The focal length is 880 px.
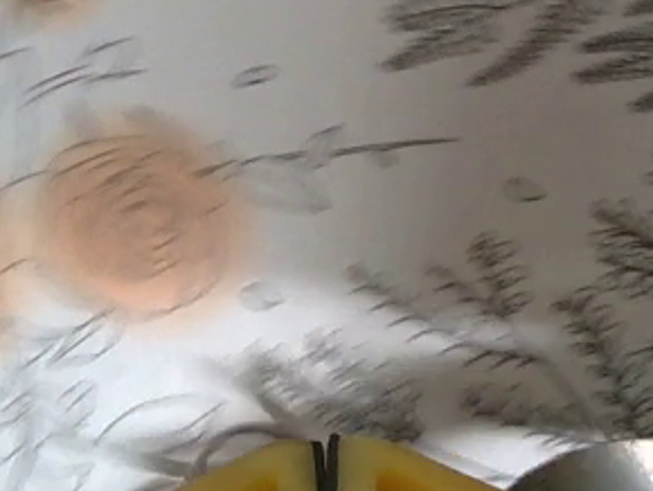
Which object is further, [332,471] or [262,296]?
[262,296]

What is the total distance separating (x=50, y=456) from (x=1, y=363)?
16 mm

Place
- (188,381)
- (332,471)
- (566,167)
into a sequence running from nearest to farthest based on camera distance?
(332,471)
(566,167)
(188,381)

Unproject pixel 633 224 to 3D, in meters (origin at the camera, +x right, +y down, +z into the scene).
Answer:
(0.037, -0.003, 0.106)

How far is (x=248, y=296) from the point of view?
121 mm

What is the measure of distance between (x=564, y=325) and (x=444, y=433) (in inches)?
0.88

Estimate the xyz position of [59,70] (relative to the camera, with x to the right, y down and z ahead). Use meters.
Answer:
(-0.036, -0.023, 0.116)

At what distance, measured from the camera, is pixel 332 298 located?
0.387 ft

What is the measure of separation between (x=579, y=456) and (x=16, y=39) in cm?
9.2

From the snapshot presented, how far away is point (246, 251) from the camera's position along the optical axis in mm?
119

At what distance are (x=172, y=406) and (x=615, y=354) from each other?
0.06 meters

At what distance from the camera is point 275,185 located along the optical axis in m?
0.11

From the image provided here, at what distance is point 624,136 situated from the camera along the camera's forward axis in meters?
0.10

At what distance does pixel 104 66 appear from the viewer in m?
0.11

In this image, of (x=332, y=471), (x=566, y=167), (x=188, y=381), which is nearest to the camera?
(x=332, y=471)

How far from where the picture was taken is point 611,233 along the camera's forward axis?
0.350 ft

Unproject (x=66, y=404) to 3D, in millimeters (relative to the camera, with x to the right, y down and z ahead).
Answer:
(-39, 23, 134)

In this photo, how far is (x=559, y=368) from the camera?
4.49 inches

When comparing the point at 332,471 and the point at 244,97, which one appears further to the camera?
the point at 244,97

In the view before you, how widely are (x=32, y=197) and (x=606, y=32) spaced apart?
0.260 ft

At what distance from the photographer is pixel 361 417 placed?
0.403 feet

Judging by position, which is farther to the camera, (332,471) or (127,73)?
(127,73)

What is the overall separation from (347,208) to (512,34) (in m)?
0.03
